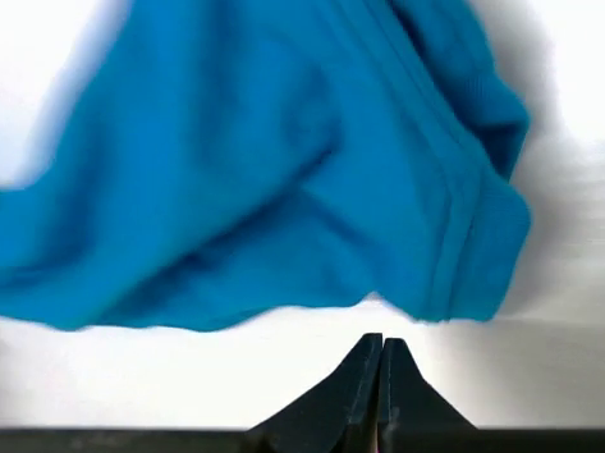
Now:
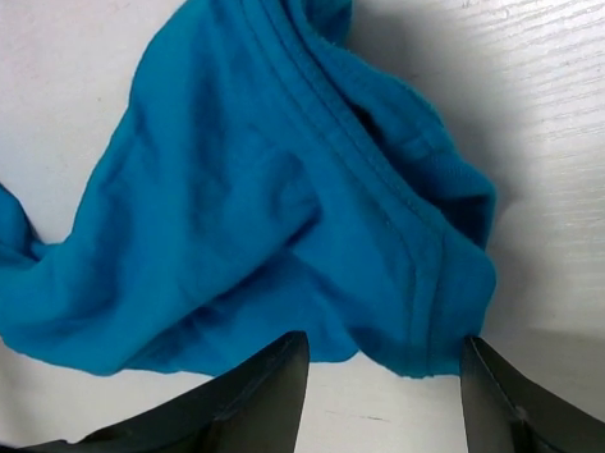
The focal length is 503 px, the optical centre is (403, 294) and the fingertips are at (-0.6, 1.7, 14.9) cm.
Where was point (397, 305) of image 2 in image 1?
[425, 243]
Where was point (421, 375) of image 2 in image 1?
[437, 319]
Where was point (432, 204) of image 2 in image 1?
[471, 130]
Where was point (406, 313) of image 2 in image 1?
[434, 252]
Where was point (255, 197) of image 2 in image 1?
[271, 120]
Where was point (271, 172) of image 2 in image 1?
[292, 89]
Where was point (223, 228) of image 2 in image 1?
[230, 157]
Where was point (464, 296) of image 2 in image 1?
[498, 235]
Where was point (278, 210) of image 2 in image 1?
[295, 135]
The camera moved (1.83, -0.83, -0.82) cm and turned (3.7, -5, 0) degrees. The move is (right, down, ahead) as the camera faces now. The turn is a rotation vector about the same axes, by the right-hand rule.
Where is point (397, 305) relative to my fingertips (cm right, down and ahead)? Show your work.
Same point in image 1: (425, 243)
Lens distortion: small
Without the rotation = (425, 243) rotated by (-3.7, 5, 0) degrees = (469, 275)
Disparity in x = 469 - 397 = 72 px
Pixels from centre = 469 - 403 = 66 px
Depth = (focal length · move right - pixels from centre · move ahead) / disparity = (503 · 1.83 - 66 · (-0.82)) / 72 = (920.49 - (-54.12)) / 72 = 974.61 / 72 = 13.5 cm
Right of the camera = (x - centre x) · depth / focal length = (397 - 403) · 13.5 / 503 = -0.2 cm
Down from the camera = (y - centre y) · depth / focal length = (305 - 294) · 13.5 / 503 = 0.3 cm
From the fingertips = (right, down, depth) - fingertips = (-0.2, 0.3, 13.5) - (-0.6, 1.7, 14.9) = (0.4, -1.4, -1.4) cm
Between the fingers? no
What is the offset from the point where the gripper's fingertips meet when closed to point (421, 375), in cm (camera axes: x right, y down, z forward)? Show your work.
Same point in image 1: (437, 319)
Lens distortion: small
Without the rotation = (437, 319) rotated by (-3.7, 5, 0) degrees = (482, 352)
Disparity in x = 482 - 421 = 61 px
Pixels from centre = 482 - 403 = 79 px
Depth = (focal length · move right - pixels from centre · move ahead) / disparity = (503 · 1.83 - 79 · (-0.82)) / 61 = (920.49 - (-64.78)) / 61 = 985.27 / 61 = 16.2 cm
Right of the camera = (x - centre x) · depth / focal length = (421 - 403) · 16.2 / 503 = 0.6 cm
Down from the camera = (y - centre y) · depth / focal length = (375 - 294) · 16.2 / 503 = 2.6 cm
From the fingertips = (right, down, depth) - fingertips = (0.6, 2.6, 16.2) - (-0.6, 1.7, 14.9) = (1.2, 0.9, 1.3) cm
Between the fingers? maybe
